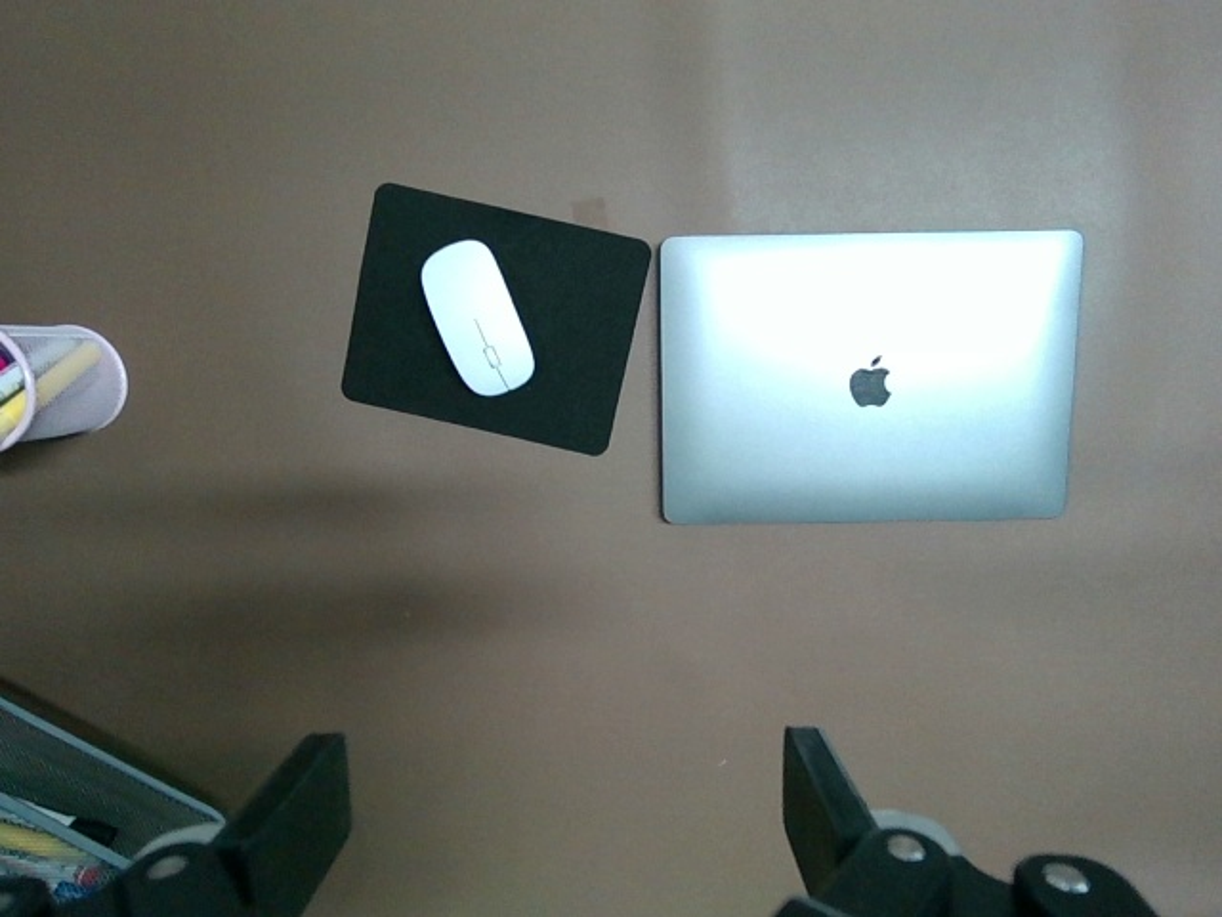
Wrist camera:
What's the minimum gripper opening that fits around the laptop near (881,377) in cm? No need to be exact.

Somewhere near 21 cm.

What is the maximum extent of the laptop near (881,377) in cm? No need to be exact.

I make the laptop near (881,377) about 30 cm.

